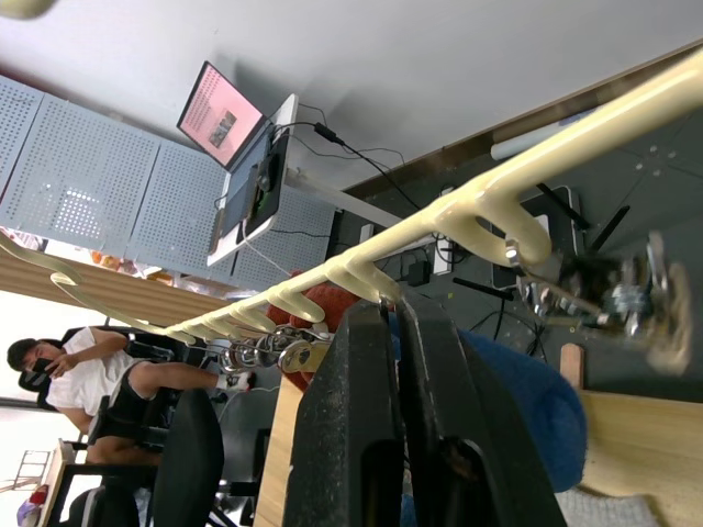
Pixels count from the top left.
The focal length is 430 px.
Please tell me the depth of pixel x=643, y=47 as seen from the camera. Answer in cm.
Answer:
84.7 cm.
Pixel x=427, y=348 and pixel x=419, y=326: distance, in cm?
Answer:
0.7 cm.
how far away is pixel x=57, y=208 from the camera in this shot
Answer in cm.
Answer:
145.2 cm.
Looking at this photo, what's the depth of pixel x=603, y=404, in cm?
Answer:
28.2 cm.
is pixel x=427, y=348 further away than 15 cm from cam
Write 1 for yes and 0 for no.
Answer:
0
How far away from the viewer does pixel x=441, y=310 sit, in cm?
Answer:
8.4 cm.
